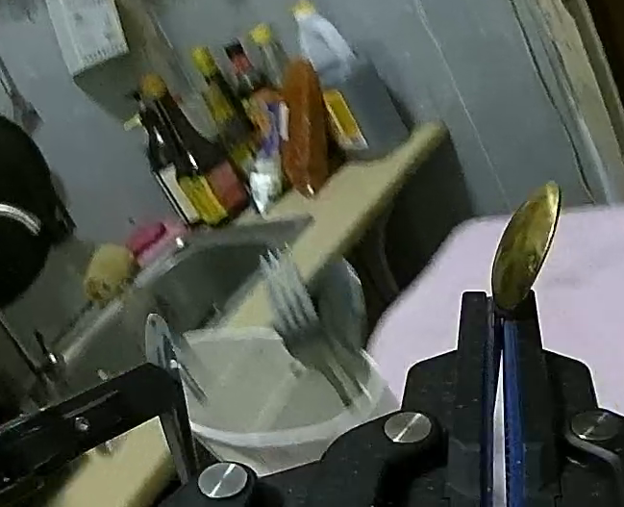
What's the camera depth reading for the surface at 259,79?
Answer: 991 mm
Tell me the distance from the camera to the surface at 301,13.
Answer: 812 mm
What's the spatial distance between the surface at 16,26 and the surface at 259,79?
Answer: 472 mm
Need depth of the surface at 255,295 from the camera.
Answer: 702 mm
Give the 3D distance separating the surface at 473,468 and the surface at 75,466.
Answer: 630 mm
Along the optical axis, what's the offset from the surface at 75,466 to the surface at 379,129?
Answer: 247 mm
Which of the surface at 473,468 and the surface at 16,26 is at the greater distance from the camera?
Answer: The surface at 16,26
